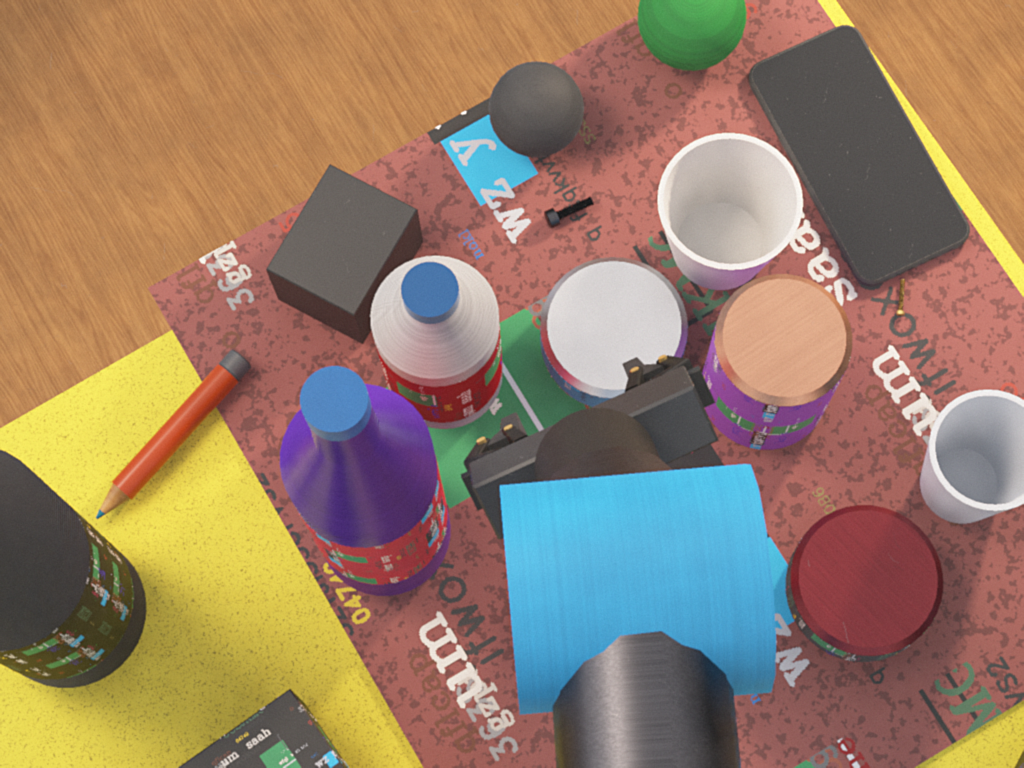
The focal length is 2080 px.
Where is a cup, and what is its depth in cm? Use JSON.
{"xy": [728, 208], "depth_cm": 124.6}
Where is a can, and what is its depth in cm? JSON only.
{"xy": [776, 360], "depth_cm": 111.1}
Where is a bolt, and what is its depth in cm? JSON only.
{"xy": [566, 211], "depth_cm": 124.2}
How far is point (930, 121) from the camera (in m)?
2.20
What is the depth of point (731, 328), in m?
1.12
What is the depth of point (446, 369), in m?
1.10
